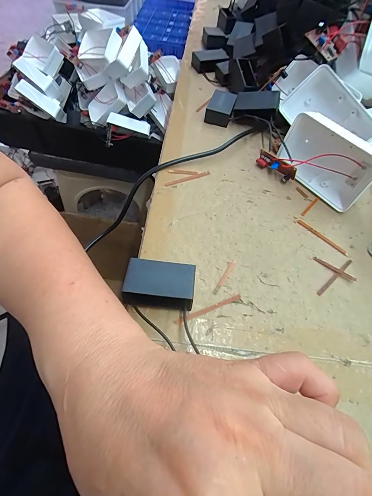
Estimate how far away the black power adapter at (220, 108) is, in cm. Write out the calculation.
Endpoints: (225, 91), (215, 125)
Real size ≈ 4.4 cm
Size in the image = √((225 - 215)² + (125 - 91)²) = 35 px
Focal length ≈ 270 px
Distance = focal length · real size / size in the image = 270 · 4.4 / 35 = 33.9 cm
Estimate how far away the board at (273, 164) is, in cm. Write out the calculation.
Endpoints: (259, 155), (294, 178)
Real size ≈ 4.3 cm
Size in the image = √((294 - 259)² + (178 - 155)²) = 42 px
Distance = focal length · real size / size in the image = 270 · 4.3 / 42 = 27.6 cm
